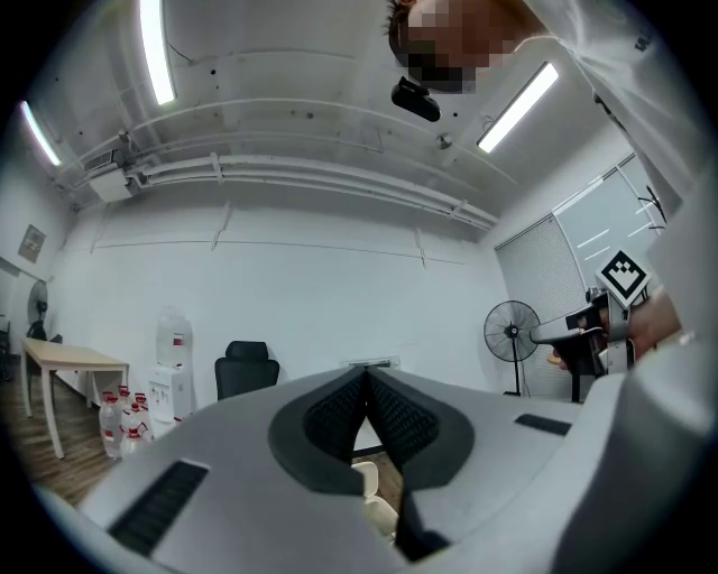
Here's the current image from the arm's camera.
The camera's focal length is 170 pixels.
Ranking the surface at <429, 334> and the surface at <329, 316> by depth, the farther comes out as the surface at <429, 334>.
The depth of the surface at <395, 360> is 116 centimeters.
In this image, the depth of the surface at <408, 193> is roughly 190 centimeters.
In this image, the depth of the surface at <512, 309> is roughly 180 centimeters.
